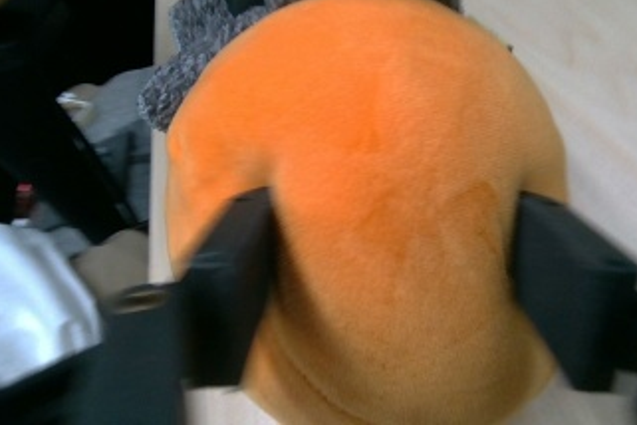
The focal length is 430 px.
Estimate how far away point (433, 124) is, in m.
0.10
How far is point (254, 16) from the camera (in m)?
0.14
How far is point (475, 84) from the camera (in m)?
0.10
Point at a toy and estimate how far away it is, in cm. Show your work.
Pixel: (366, 108)
Edge pixels: (169, 185), (564, 185)
Apparent span = 564 − 169 = 395 px
Actual span ≈ 9.3 cm
Depth = focal length × actual span / apparent span = 430 × 9.3 / 395 = 10.1 cm
